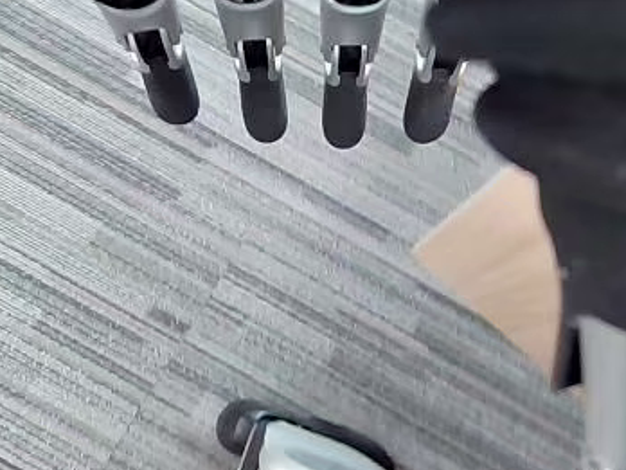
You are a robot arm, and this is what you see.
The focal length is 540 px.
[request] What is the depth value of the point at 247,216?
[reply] approximately 65.8 centimetres
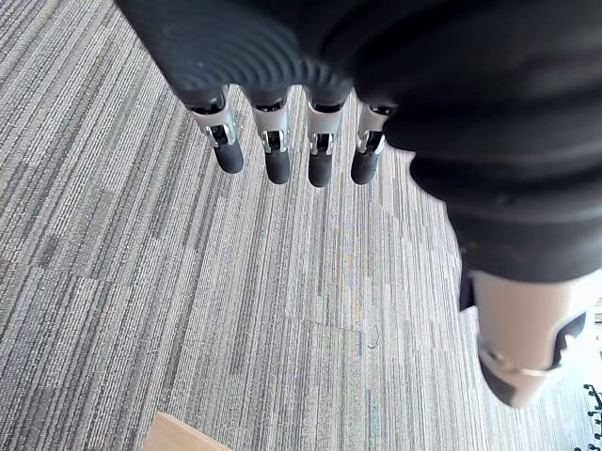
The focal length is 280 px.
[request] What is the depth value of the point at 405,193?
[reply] approximately 130.4 centimetres
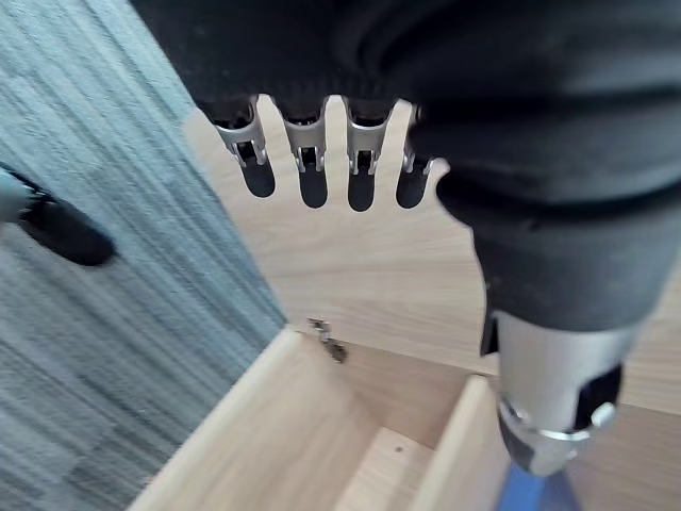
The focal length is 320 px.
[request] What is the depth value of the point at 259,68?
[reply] approximately 6.1 centimetres
